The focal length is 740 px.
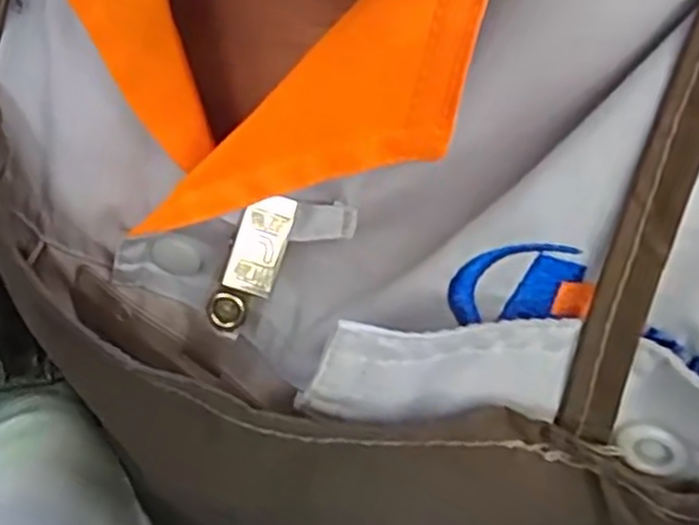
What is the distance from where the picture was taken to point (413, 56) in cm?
14.7

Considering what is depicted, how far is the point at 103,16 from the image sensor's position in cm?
17.1

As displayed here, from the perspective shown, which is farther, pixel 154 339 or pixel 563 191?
pixel 154 339

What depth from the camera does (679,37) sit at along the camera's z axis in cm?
14.1

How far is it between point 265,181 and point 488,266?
4.8 cm

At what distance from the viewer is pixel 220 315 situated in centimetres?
18.9

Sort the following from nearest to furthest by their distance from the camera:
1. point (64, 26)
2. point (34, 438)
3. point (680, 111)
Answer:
point (680, 111) < point (64, 26) < point (34, 438)

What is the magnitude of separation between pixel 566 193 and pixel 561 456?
0.053 meters

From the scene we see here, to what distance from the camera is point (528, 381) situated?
16.4 cm

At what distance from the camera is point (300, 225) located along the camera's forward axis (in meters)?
0.176

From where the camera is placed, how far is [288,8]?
0.565 ft

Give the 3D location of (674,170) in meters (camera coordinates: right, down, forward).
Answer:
(0.053, -0.016, 0.144)

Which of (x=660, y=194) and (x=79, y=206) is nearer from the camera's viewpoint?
(x=660, y=194)

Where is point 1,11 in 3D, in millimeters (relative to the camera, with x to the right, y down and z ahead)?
(-102, -74, 198)

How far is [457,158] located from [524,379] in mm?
46

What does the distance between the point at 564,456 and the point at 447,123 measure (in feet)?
0.230

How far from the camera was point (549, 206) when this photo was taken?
0.153m

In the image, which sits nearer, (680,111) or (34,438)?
(680,111)

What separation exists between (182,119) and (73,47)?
0.155 ft

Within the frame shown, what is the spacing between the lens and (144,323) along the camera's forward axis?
8.25 inches

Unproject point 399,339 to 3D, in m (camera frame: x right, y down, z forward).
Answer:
(0.008, 0.015, 0.152)

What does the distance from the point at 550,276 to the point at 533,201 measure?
16mm

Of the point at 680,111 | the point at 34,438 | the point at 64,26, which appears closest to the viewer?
the point at 680,111
